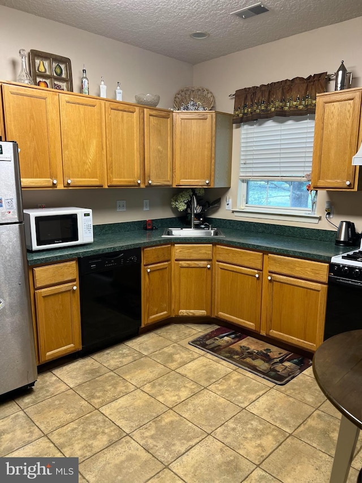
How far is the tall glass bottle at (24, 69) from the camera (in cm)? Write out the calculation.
Endpoints: (20, 49), (28, 84)
Real size: about 27.9 cm
Size in pixels = sqrt((28 - 20)^2 + (84 - 49)^2) = 36 px
Focal length: about 360 px
Distance from the camera = focal length * real size / size in pixels = 360 * 27.9 / 36 = 279.0 cm
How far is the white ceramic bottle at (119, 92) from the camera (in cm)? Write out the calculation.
Endpoints: (118, 81), (119, 101)
Real size: about 18.2 cm
Size in pixels = sqrt((119 - 118)^2 + (101 - 81)^2) = 20 px
Distance from the camera = focal length * real size / size in pixels = 360 * 18.2 / 20 = 327.6 cm
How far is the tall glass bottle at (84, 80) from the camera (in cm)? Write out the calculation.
Endpoints: (84, 65), (84, 94)
Real size: about 25.7 cm
Size in pixels = 94 - 65 = 29 px
Distance from the camera = focal length * real size / size in pixels = 360 * 25.7 / 29 = 319.0 cm
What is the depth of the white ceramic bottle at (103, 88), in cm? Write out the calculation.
Endpoints: (103, 77), (103, 98)
Real size: about 19.4 cm
Size in pixels = 98 - 77 = 21 px
Distance from the camera = focal length * real size / size in pixels = 360 * 19.4 / 21 = 332.6 cm
